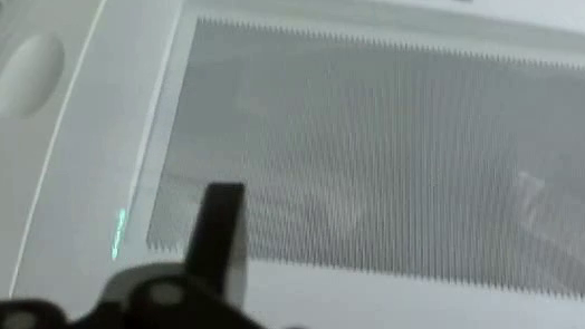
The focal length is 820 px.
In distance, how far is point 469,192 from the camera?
41.3 centimetres

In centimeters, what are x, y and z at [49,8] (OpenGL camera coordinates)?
(-13.9, 9.0, -47.0)

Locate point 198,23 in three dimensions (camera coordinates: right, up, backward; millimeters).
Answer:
(-55, 83, -480)

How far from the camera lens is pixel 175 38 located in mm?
471

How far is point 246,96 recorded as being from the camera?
1.438 ft

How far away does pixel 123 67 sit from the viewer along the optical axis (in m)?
0.443

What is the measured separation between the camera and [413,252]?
38.7 cm

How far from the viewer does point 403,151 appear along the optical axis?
42.4 centimetres

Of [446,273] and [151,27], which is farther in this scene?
[151,27]

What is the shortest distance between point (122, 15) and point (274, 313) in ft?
0.698

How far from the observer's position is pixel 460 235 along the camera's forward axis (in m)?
0.396

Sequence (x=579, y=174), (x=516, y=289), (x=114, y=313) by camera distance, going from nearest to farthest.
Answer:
(x=114, y=313) → (x=516, y=289) → (x=579, y=174)

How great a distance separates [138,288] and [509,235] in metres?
0.310

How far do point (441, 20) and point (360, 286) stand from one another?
193mm

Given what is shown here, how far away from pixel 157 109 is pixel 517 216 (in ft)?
0.629

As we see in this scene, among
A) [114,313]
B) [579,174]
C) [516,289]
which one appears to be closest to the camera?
[114,313]

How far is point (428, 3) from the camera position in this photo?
0.487 m

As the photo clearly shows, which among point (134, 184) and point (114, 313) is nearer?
point (114, 313)

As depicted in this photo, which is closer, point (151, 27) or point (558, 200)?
point (558, 200)

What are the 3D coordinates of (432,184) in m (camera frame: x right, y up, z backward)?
(0.071, -0.010, -0.413)

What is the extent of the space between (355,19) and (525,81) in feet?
0.348

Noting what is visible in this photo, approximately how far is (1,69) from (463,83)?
0.252 m

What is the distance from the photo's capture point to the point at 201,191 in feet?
1.306
